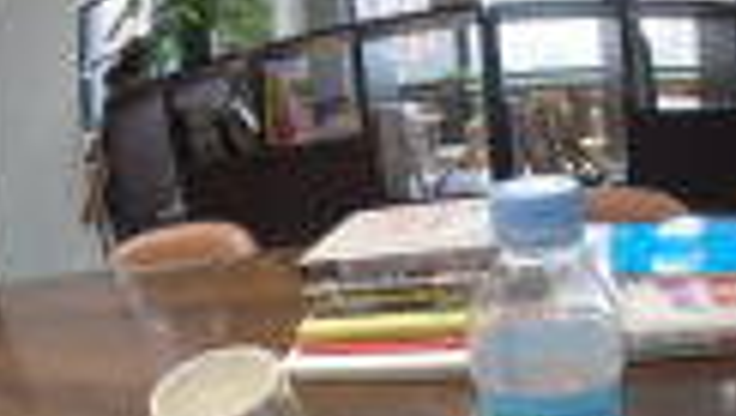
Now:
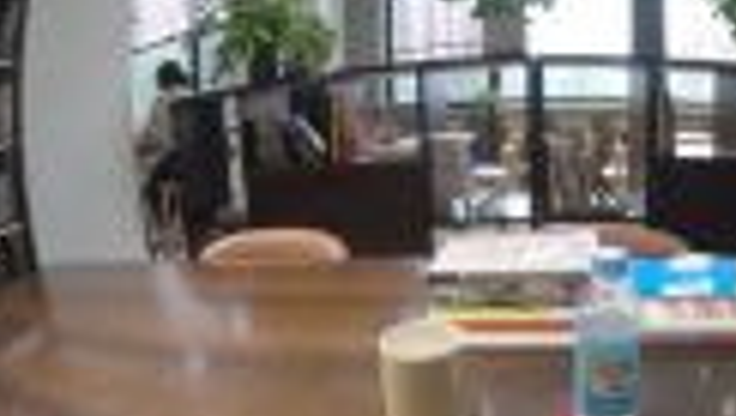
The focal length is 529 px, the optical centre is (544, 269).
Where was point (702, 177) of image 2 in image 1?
[690, 131]
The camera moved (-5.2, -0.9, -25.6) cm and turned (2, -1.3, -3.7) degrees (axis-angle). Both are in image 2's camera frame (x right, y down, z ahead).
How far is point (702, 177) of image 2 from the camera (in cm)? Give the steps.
In image 1: (690, 131)
Lens distortion: too large to triangulate
Depth: about 175.3 cm
